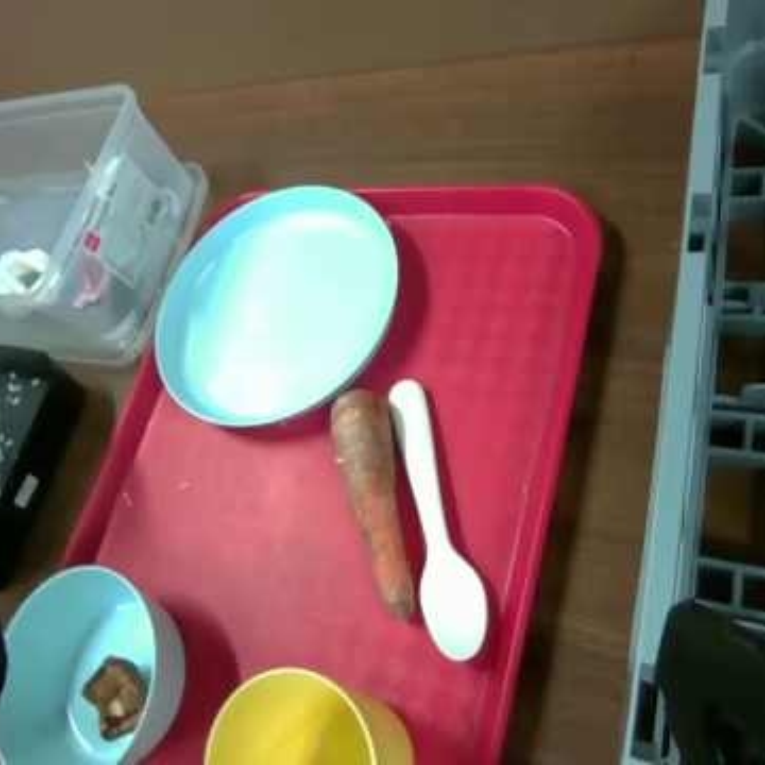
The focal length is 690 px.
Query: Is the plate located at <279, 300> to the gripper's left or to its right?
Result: It's left for the plate located at <279, 300>.
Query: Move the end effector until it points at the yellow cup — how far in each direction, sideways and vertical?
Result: Slide 1.8 cm to the left and 19.8 cm down.
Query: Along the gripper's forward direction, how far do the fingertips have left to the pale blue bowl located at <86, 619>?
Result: Estimated 25.2 cm.
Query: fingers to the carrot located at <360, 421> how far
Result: Around 29.1 cm, I'd say.
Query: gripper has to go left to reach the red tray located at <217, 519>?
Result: yes
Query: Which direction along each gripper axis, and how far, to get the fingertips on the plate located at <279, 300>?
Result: In the gripper's frame, the offset from the fingertips to the plate located at <279, 300> is 3.9 cm to the left, 7.9 cm down and 39.4 cm forward.
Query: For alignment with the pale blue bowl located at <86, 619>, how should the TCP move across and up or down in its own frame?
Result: To line the gripper up with the pale blue bowl located at <86, 619> in its own frame, it should move 15.3 cm to the left and 23.8 cm down.
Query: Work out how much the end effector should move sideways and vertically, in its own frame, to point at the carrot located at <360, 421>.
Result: To center the carrot located at <360, 421> on the tool axis, the gripper moves 1.5 cm to the right and 10.9 cm down.
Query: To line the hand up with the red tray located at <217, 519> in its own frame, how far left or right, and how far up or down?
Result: The sideways and vertical offset from the gripper's axis to the red tray located at <217, 519> is 7.3 cm to the left and 18.9 cm down.
